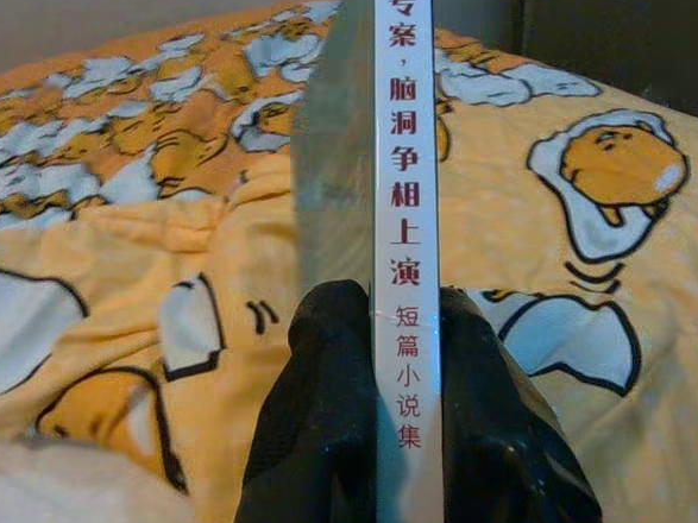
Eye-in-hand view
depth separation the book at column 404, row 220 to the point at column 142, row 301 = 298 millimeters
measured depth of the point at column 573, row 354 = 271 millimeters
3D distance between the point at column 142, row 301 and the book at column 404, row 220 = 345 millimeters
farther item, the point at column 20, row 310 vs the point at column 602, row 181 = The point at column 602, row 181
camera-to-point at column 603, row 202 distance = 419 millimeters
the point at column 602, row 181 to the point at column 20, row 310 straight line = 501 millimeters
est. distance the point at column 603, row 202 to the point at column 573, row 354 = 204 millimeters
